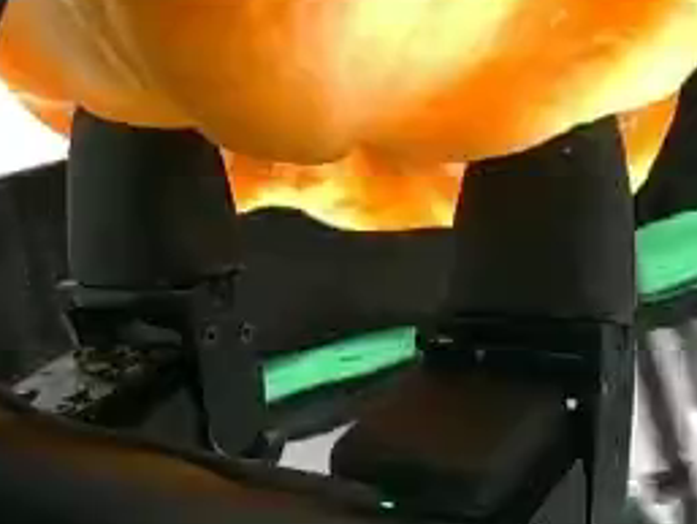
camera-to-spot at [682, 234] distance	87 centimetres
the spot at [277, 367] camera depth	83 centimetres
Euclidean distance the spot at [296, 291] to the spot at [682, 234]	33 centimetres
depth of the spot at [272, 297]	80 centimetres
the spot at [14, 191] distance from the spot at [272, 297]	21 centimetres
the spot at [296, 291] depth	80 centimetres
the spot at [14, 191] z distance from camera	82 centimetres
